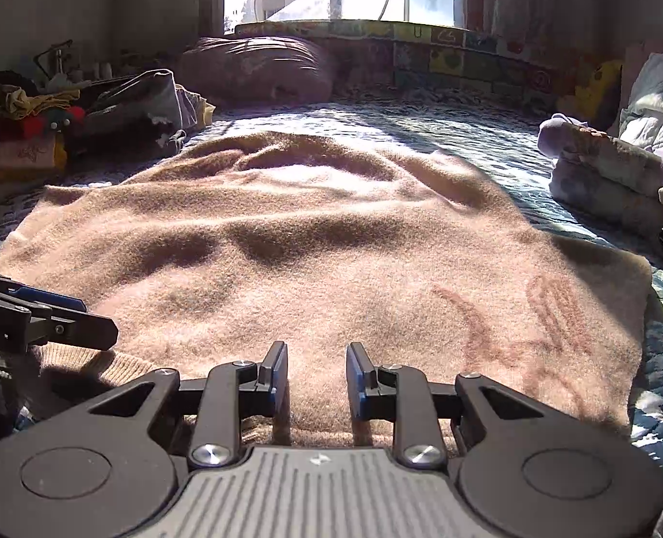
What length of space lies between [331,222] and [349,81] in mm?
1675

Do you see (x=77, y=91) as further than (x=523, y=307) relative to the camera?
Yes

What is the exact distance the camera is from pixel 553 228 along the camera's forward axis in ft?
1.128

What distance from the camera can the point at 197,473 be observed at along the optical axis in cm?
5.1

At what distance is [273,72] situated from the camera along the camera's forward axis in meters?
1.207

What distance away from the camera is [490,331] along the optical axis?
0.636ft

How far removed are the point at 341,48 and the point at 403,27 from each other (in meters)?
0.337

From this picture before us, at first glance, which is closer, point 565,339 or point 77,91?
point 565,339

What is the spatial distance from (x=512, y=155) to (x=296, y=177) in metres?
0.516

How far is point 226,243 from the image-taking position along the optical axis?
26.5 cm

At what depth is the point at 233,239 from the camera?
0.268 meters

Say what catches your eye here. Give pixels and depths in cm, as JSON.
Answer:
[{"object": "purple pillow", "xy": [264, 70], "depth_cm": 119.6}]

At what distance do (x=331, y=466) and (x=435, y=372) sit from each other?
130 mm

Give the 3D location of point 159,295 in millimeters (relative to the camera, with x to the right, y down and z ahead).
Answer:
(-113, 18, 218)

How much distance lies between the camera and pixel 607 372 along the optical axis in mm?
152

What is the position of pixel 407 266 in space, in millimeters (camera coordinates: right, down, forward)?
(55, -2, 254)

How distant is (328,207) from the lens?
0.350 meters
